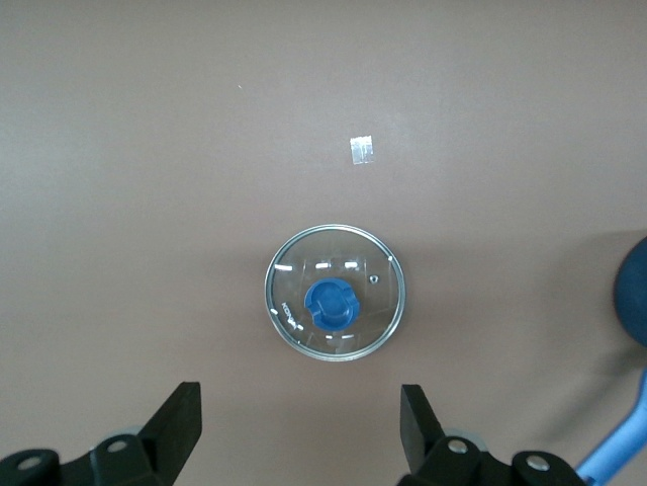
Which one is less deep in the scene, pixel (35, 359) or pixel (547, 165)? Pixel (547, 165).
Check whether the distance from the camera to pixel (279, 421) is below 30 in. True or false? True.
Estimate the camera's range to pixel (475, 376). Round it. 19 in.
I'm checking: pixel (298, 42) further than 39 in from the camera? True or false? False.
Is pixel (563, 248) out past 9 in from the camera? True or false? True.
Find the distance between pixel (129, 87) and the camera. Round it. 18 in.
